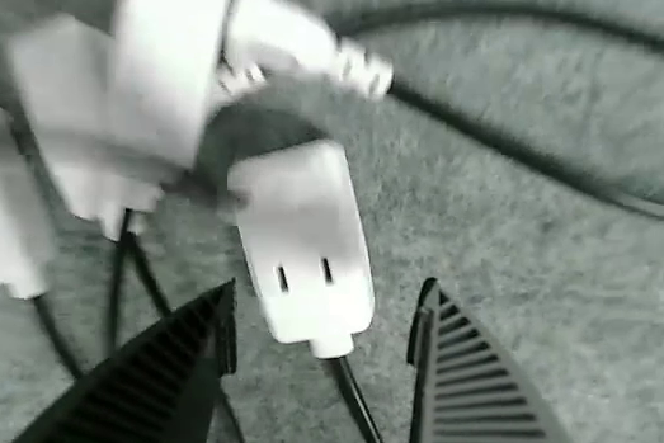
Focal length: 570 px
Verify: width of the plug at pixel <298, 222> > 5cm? No.
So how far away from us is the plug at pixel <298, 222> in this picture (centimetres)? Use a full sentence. The photo places the plug at pixel <298, 222> at a depth of 13.9cm.
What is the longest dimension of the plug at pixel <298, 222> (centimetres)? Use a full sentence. The real-world length of the plug at pixel <298, 222> comes to approximately 5.5cm.
